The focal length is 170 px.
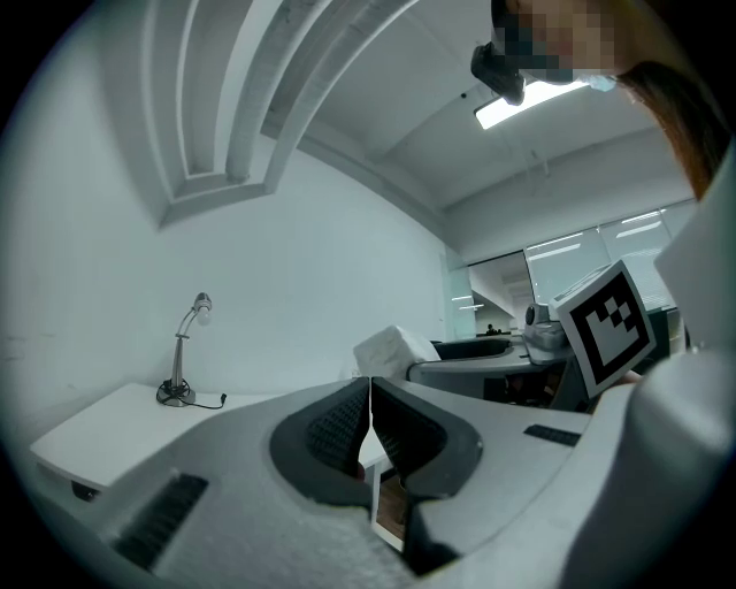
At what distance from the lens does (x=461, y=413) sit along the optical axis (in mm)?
56

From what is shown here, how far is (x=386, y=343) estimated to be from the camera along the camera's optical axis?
16.2 centimetres

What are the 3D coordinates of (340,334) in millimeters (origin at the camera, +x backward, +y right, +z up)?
(-1036, -170, -249)

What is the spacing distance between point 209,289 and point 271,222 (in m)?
0.49

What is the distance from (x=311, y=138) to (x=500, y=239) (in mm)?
2765

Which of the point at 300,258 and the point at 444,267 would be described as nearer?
the point at 300,258

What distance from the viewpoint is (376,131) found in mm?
1580

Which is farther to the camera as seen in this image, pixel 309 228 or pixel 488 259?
pixel 488 259

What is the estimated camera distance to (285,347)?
0.82m

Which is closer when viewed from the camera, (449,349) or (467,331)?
(449,349)

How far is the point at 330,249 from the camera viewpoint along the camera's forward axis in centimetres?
109.8

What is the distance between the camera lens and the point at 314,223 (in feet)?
3.46

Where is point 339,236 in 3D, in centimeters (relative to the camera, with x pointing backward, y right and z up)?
(-116.4, -20.1, 39.8)

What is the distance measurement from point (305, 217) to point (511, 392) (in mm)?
1191

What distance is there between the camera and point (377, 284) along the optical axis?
4.291ft

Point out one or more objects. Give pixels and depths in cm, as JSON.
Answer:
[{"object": "pack", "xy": [396, 350], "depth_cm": 15.5}]

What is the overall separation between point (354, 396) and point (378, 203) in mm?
1701

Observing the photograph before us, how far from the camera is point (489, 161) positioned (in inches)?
72.94
